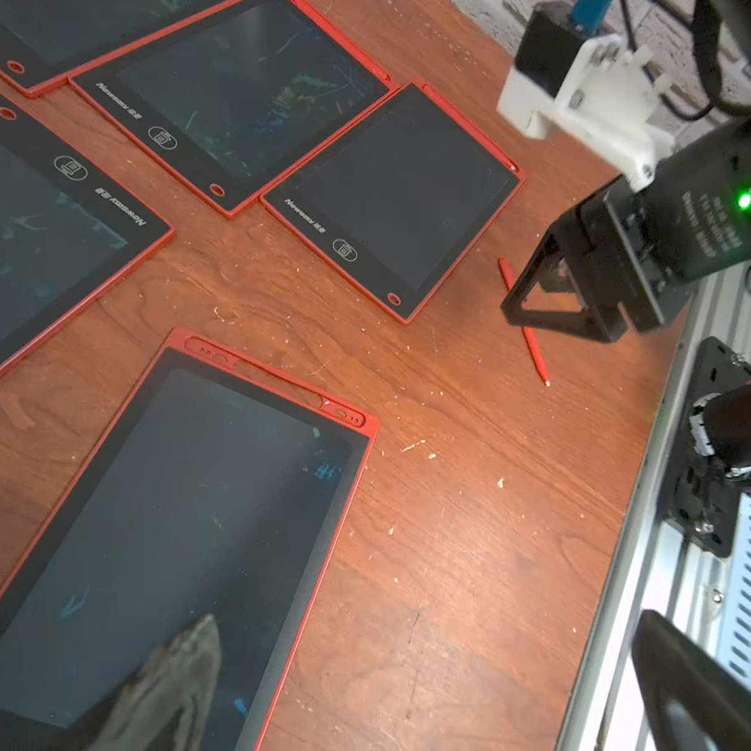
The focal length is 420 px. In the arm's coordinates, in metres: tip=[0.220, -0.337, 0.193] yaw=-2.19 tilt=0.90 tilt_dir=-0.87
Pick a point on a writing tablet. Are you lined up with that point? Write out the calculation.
Writing tablet: at (232, 95)
Spot straight below the gripper: (341, 591)
Error right in the image ≈ -0.113 m
Error up in the image ≈ 0.334 m
Image right, in the arm's axes = (cos(yaw), sin(yaw)) = (cos(-2.19), sin(-2.19)) = (-0.580, -0.814)
Image up, in the arm's axes = (-sin(yaw), cos(yaw)) = (0.814, -0.580)
Move = error right × image right + error up × image up = -0.113 × (-0.580, -0.814) + 0.334 × (0.814, -0.580) = (0.337, -0.102) m
Target = tip + move = (0.220, -0.337) + (0.337, -0.102) = (0.557, -0.439) m
Distance to move = √(0.337² + (-0.102)²) = 0.352 m
Lined up (within 0.02 m)? 0.352 ≥ 0.02, so no
